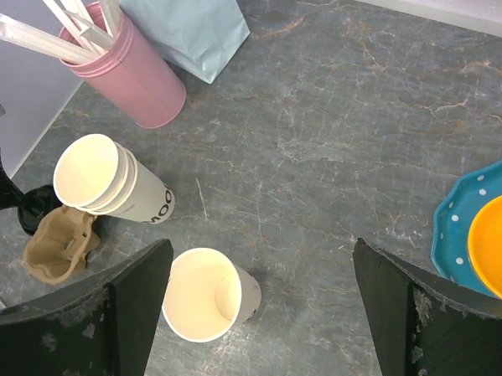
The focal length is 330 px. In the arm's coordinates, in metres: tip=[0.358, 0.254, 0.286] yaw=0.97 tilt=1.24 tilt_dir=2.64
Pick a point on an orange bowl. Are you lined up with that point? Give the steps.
Orange bowl: at (501, 238)
Spot straight below the gripper: (325, 294)
Offset right in the image ≈ 0.182 m
Offset up in the image ≈ 0.044 m
Image right, in the arm's axes = (cos(yaw), sin(yaw)) = (cos(0.97), sin(0.97)) = (0.565, 0.825)
Image up, in the arm's axes = (-sin(yaw), cos(yaw)) = (-0.825, 0.565)
Move = offset right × image right + offset up × image up = 0.182 × (0.565, 0.825) + 0.044 × (-0.825, 0.565) = (0.067, 0.175) m
Target = tip + move = (0.358, 0.254) + (0.067, 0.175) = (0.425, 0.429) m
Length of the move = √(0.067² + 0.175²) = 0.187 m
Lined up (within 0.02 m)? 0.187 ≥ 0.02, so no
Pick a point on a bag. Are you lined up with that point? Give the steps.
Bag: at (196, 33)
Spot straight below the gripper: (325, 294)
Offset right in the image ≈ -0.147 m
Offset up in the image ≈ 0.354 m
Image right, in the arm's axes = (cos(yaw), sin(yaw)) = (cos(0.97), sin(0.97)) = (0.565, 0.825)
Image up, in the arm's axes = (-sin(yaw), cos(yaw)) = (-0.825, 0.565)
Move = offset right × image right + offset up × image up = -0.147 × (0.565, 0.825) + 0.354 × (-0.825, 0.565) = (-0.375, 0.079) m
Target = tip + move = (0.358, 0.254) + (-0.375, 0.079) = (-0.017, 0.333) m
Length of the move = √((-0.375)² + 0.079²) = 0.383 m
Lined up (within 0.02 m)? 0.383 ≥ 0.02, so no
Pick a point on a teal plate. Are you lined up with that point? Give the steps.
Teal plate: at (475, 188)
Spot straight below the gripper: (325, 294)
Offset right in the image ≈ 0.179 m
Offset up in the image ≈ 0.108 m
Image right, in the arm's axes = (cos(yaw), sin(yaw)) = (cos(0.97), sin(0.97)) = (0.565, 0.825)
Image up, in the arm's axes = (-sin(yaw), cos(yaw)) = (-0.825, 0.565)
Move = offset right × image right + offset up × image up = 0.179 × (0.565, 0.825) + 0.108 × (-0.825, 0.565) = (0.012, 0.209) m
Target = tip + move = (0.358, 0.254) + (0.012, 0.209) = (0.370, 0.463) m
Length of the move = √(0.012² + 0.209²) = 0.209 m
Lined up (within 0.02 m)? 0.209 ≥ 0.02, so no
